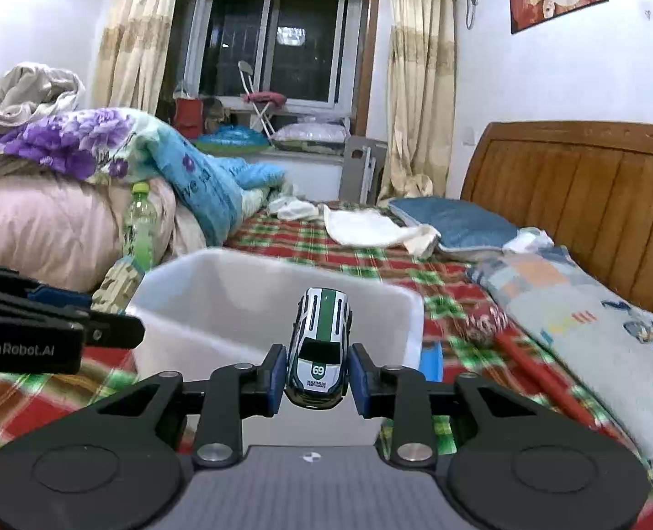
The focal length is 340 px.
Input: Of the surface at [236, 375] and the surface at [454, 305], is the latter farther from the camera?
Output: Yes
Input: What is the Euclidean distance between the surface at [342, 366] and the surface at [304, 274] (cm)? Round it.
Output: 26 centimeters
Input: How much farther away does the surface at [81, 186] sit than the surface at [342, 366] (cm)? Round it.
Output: 36 centimeters
